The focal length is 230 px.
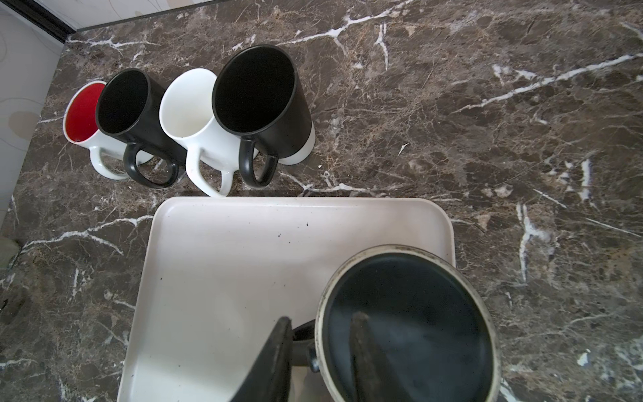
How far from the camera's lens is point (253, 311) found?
26.8cm

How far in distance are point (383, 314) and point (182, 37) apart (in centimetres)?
51.9

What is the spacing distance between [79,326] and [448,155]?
0.55 m

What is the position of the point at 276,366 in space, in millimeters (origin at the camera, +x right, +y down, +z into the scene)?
(-13, 46, 66)

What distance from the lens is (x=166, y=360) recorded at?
28.1cm

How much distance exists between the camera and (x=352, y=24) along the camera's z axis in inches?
12.68

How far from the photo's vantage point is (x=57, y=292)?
0.35 m

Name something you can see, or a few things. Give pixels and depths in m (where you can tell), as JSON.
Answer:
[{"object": "tray", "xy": [243, 244], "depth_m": 0.289}, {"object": "dark mug", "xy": [276, 113]}]

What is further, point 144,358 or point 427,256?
point 144,358

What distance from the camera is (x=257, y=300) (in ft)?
0.89

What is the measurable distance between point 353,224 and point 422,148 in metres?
0.12

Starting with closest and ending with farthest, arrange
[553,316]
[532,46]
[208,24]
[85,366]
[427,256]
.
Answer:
[427,256]
[553,316]
[532,46]
[85,366]
[208,24]

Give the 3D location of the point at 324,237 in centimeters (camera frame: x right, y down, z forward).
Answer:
(0.3, 4.3, 26.6)

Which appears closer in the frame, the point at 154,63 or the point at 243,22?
the point at 243,22

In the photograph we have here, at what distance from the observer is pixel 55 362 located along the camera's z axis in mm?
324

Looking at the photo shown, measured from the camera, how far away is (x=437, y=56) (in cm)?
28.2

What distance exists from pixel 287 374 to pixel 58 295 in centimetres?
48.6

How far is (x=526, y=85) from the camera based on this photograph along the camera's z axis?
250 mm
